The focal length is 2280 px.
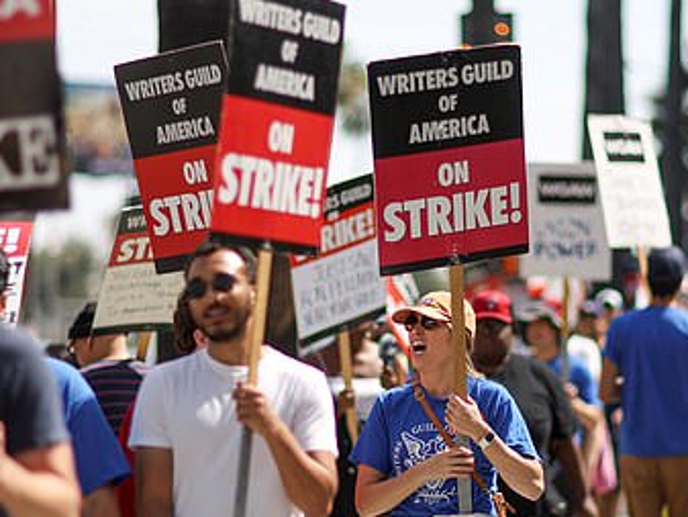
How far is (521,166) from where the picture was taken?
27.8ft

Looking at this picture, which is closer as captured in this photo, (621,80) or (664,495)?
(664,495)

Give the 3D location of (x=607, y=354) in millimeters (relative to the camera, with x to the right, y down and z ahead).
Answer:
(1454, 529, 12530)

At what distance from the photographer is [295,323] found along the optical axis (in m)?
11.4

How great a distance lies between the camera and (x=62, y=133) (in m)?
5.18

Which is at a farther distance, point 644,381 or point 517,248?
point 644,381

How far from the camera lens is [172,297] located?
9.48 meters

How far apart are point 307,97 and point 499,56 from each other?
1.68m

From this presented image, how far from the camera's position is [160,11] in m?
11.2

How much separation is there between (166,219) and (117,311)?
35.9 inches

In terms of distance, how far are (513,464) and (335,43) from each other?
5.52ft

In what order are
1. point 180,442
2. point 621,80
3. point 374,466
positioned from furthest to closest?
point 621,80 > point 374,466 > point 180,442

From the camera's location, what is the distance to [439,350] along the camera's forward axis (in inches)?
315

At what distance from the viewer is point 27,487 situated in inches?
194

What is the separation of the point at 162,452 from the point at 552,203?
9876mm

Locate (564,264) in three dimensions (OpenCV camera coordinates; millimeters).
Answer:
(1517, 42, 15640)

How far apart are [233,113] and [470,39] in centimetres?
692

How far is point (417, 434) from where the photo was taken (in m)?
7.83

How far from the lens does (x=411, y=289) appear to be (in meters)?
13.3

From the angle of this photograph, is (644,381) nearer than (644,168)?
Yes

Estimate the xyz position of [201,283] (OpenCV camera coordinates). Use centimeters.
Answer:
(-40, 7, 642)

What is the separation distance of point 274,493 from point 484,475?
1756 millimetres

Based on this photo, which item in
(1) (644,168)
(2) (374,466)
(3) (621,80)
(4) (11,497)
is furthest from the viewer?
(3) (621,80)
